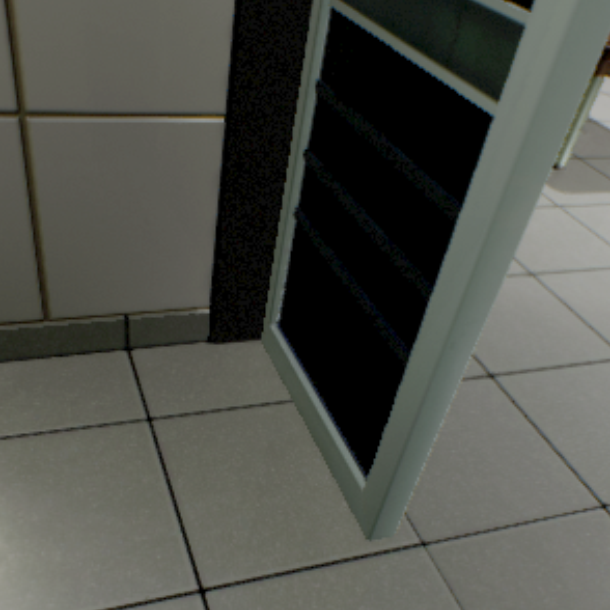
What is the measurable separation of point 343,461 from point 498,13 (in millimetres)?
881

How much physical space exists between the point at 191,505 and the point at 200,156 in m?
0.79

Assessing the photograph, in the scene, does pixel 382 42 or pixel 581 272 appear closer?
pixel 382 42

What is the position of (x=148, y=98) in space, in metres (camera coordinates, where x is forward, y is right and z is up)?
(1.49, -0.34, 0.42)

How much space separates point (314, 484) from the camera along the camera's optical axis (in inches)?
58.6

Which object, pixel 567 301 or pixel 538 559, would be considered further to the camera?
pixel 567 301

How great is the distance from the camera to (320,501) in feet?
4.75

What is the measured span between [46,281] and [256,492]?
73 cm

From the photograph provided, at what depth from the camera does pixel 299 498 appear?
144 centimetres

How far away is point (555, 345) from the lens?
217 centimetres

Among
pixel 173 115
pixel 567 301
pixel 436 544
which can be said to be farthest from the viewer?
pixel 567 301

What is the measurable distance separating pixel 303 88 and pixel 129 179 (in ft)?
1.41

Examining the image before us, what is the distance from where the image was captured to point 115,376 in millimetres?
1691

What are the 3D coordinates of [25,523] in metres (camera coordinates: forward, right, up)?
(1.26, -0.57, -0.45)

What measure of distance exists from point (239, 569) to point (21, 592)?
420mm

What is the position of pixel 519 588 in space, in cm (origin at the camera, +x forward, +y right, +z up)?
(134, 45, -60)

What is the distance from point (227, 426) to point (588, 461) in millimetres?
932

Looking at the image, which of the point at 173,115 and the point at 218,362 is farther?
the point at 218,362

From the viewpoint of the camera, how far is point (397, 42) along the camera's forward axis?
4.07 feet

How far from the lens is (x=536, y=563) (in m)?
1.40

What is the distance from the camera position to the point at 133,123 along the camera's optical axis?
1.51 meters

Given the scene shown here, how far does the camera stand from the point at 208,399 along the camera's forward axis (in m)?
1.68

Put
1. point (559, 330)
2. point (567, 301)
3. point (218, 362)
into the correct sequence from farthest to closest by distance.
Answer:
point (567, 301) > point (559, 330) > point (218, 362)
